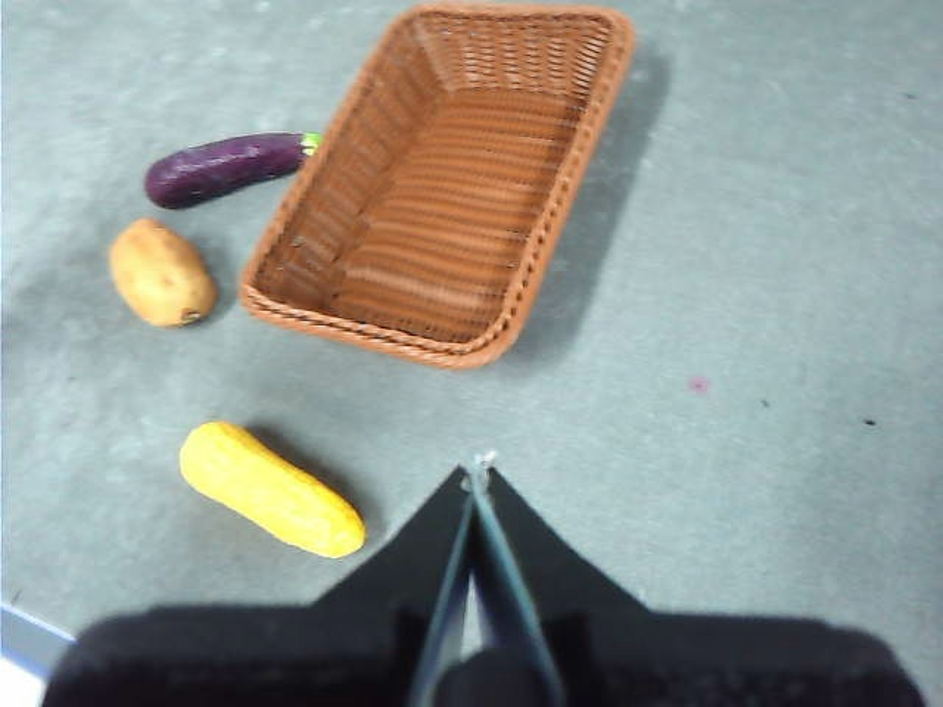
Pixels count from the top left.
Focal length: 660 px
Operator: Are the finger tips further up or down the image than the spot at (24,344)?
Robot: The finger tips are further down in the image.
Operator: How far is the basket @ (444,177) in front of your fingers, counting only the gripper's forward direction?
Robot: That'd be 15.8 inches.
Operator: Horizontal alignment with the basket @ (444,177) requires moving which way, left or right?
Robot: The basket @ (444,177)? left.
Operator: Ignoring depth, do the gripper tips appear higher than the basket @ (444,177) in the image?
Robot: No.
